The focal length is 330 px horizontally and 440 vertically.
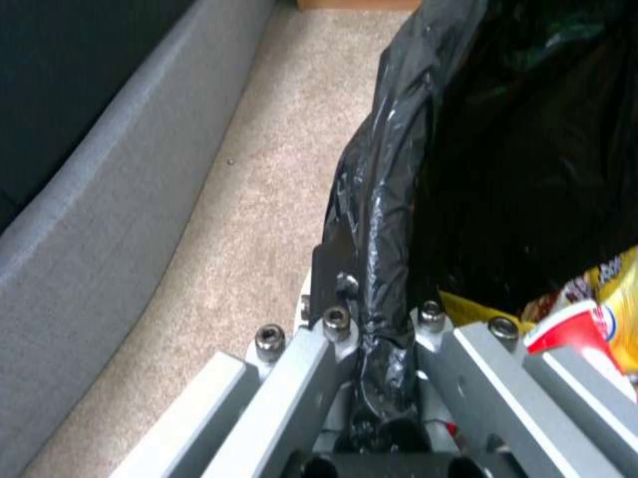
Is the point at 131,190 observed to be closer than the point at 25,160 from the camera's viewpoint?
No

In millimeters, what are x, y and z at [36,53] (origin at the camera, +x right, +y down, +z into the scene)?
(-298, -149, 337)

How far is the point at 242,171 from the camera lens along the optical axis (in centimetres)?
59.8

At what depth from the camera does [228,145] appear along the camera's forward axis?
0.640 metres

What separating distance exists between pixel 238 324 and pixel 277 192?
185 mm

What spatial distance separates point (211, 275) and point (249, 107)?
1.011 ft

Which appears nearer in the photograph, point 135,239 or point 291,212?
point 135,239

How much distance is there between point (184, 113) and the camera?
518mm

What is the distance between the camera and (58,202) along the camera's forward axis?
362mm

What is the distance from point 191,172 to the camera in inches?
21.83

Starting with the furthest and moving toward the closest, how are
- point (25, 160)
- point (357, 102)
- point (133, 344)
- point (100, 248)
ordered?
point (357, 102), point (133, 344), point (100, 248), point (25, 160)

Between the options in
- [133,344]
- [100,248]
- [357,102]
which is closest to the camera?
[100,248]

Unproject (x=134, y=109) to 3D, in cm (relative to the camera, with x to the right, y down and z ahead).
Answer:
(-24.5, -13.2, 42.8)

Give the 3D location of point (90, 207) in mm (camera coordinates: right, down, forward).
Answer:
(-276, -30, 386)

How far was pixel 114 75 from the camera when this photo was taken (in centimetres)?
41.9

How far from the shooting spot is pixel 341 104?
2.055 feet

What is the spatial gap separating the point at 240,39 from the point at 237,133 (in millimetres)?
158

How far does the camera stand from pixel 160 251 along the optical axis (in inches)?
20.02

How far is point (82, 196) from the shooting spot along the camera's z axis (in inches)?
14.78

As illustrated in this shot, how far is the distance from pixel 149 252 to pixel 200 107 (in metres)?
0.207

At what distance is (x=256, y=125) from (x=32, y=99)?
0.365 metres

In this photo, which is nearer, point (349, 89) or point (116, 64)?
point (116, 64)

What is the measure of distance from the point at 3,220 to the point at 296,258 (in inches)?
13.45
